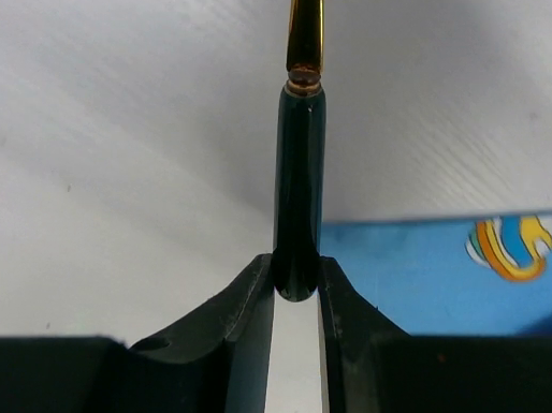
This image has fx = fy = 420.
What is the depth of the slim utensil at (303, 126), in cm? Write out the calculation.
True size ≈ 1.1 cm
Endpoints: (277, 126), (324, 127)
Size in the image = √((324 − 277)² + (127 − 126)²) = 47 px
Depth = focal length × true size / size in the image = 420 × 1.1 / 47 = 9.8 cm
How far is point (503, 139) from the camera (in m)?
0.147
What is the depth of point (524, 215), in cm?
17.1
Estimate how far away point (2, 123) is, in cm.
14.2
